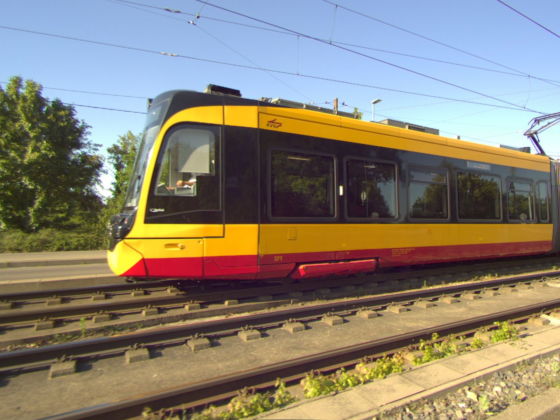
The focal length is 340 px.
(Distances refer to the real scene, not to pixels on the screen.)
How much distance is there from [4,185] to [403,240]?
1440cm

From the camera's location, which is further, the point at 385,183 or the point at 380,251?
the point at 385,183

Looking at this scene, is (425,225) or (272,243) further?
(425,225)

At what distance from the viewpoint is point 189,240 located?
5622 millimetres

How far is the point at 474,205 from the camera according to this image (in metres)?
12.6

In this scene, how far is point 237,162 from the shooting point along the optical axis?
602cm

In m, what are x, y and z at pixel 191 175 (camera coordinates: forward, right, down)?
(5.75, -1.46, -0.55)

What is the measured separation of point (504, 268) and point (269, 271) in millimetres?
7780

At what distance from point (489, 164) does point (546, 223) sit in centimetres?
356

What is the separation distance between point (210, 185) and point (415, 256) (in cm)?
489

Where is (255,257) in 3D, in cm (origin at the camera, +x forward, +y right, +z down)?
(601, -42, 79)

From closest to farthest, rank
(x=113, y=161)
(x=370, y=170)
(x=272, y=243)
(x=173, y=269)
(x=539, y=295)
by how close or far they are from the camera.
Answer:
(x=173, y=269), (x=272, y=243), (x=539, y=295), (x=370, y=170), (x=113, y=161)

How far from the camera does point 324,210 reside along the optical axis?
6.84 meters

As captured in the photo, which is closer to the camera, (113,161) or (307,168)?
(307,168)

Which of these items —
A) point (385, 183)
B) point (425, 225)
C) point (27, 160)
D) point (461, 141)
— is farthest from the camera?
point (27, 160)

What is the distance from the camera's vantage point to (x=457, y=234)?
8.67 metres

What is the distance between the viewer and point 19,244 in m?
12.7

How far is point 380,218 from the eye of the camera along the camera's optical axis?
7162mm

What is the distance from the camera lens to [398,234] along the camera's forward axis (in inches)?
300

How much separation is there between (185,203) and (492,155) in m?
8.54

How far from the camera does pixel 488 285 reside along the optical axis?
7.28 m

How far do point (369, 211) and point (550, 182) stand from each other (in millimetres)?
7589

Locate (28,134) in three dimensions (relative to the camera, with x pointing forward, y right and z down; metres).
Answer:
(13.05, -9.33, -2.70)
